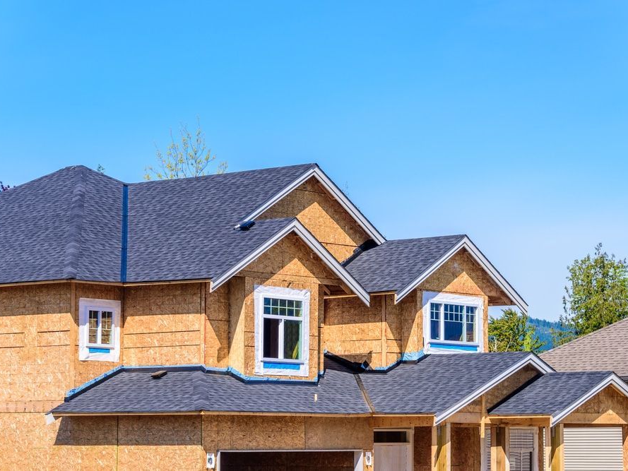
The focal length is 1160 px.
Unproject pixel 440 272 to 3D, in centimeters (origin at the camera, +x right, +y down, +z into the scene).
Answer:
(373, 108, 3416)

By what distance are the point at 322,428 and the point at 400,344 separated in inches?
195

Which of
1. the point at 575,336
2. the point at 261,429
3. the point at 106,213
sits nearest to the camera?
the point at 261,429

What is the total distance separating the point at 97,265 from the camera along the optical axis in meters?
30.1

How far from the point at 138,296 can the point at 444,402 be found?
8370 millimetres

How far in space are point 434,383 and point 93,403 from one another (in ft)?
29.6

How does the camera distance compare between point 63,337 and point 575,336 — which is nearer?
point 63,337

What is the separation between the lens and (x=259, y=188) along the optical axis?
33792mm

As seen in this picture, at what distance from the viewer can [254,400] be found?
91.1 feet

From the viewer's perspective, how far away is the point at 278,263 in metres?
30.2

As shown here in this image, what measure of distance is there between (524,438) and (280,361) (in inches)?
364

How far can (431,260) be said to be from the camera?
33.6 meters

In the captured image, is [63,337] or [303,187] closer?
[63,337]

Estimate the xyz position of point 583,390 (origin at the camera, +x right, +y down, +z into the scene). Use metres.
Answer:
(7.22, 4.17, 31.02)

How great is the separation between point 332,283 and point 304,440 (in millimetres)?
4537

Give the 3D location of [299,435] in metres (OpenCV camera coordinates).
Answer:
(-0.37, 5.00, 28.99)

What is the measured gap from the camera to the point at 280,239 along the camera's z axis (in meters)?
30.0

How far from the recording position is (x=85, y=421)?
28490mm

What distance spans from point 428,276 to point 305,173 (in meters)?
4.67

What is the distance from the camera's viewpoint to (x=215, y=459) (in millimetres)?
26953

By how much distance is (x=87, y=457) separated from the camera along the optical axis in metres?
28.3

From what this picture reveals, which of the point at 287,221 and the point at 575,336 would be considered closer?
the point at 287,221

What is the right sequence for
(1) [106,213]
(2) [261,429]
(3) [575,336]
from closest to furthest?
(2) [261,429], (1) [106,213], (3) [575,336]
